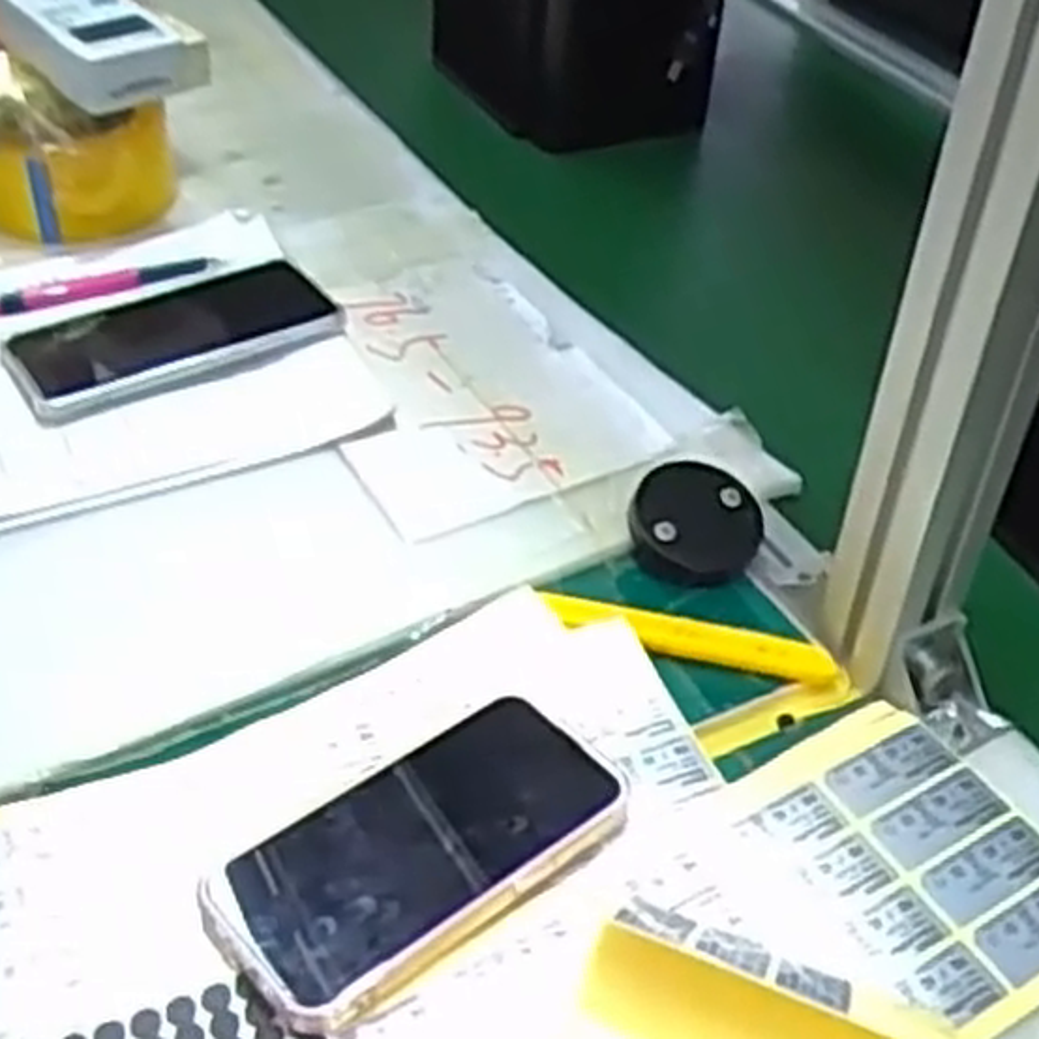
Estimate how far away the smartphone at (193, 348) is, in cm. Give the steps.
Edge pixels: (16, 385), (326, 294)
Real size across the line of sight ≈ 16.9 cm
Apparent size = √((326 − 16)² + (385 − 294)²) = 323 px
Focal length ≈ 1420 px
Depth = focal length × real size ÷ apparent size = 1420 × 16.9 ÷ 323 = 74.3 cm
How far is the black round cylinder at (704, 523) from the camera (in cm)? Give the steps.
Edge pixels: (628, 523), (763, 523)
Real size across the line of sight ≈ 6.2 cm
Apparent size = 763 − 628 = 135 px
Depth = focal length × real size ÷ apparent size = 1420 × 6.2 ÷ 135 = 65.2 cm
